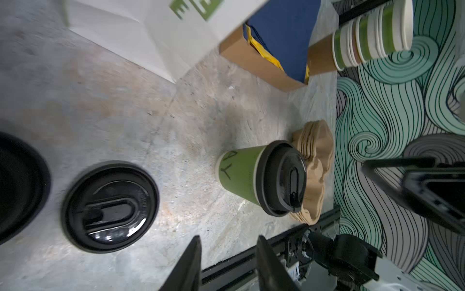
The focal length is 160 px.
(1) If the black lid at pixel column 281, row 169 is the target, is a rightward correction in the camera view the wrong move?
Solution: No.
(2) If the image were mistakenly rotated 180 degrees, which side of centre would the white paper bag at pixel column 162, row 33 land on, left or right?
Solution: Right.
